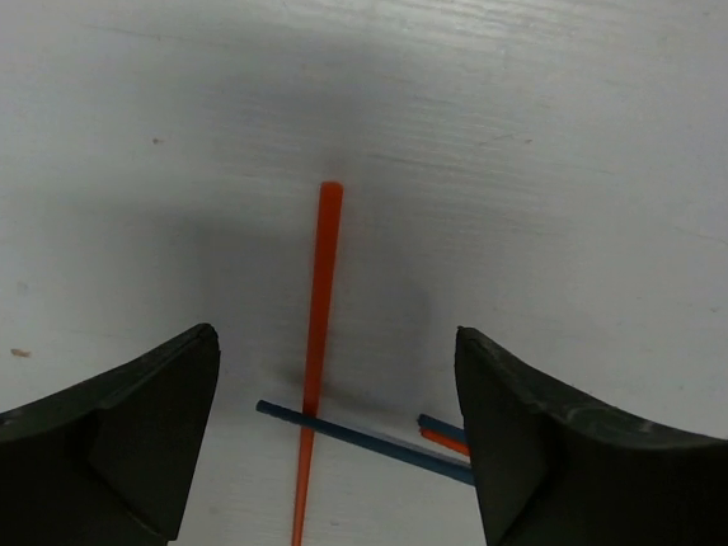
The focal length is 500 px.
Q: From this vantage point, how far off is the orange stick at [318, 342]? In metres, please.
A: Depth: 0.180 m.
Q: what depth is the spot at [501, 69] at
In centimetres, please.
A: Approximately 14.2 cm.
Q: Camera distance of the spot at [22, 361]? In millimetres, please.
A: That's 183 mm.
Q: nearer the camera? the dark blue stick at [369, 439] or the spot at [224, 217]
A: The nearer one is the spot at [224, 217].
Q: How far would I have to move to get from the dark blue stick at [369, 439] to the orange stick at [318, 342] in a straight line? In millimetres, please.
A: Just about 48 mm.
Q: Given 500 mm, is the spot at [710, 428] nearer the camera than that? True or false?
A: true
